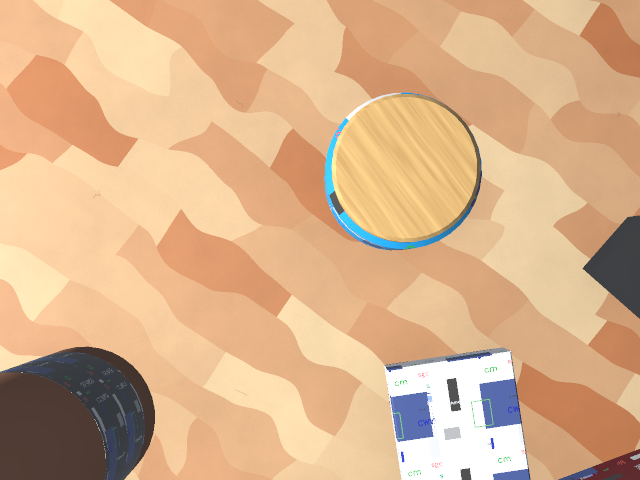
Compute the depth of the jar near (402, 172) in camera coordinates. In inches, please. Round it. 22 inches.
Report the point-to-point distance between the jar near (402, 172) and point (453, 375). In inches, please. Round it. 6 inches.
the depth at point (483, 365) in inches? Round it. 25 inches.
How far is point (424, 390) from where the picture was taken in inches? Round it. 25 inches.
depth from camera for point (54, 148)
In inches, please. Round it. 27 inches.
